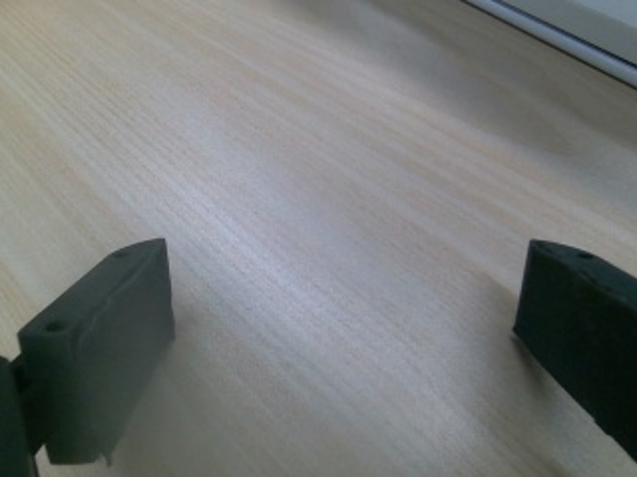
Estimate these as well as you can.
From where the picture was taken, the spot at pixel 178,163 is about 12.5 cm away.
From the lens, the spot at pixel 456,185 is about 12.4 cm away.
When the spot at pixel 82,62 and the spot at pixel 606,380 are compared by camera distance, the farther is the spot at pixel 82,62.
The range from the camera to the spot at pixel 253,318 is 10.3 cm.
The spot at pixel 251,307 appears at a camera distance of 10.5 cm.
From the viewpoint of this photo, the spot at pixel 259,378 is 9.7 cm away.
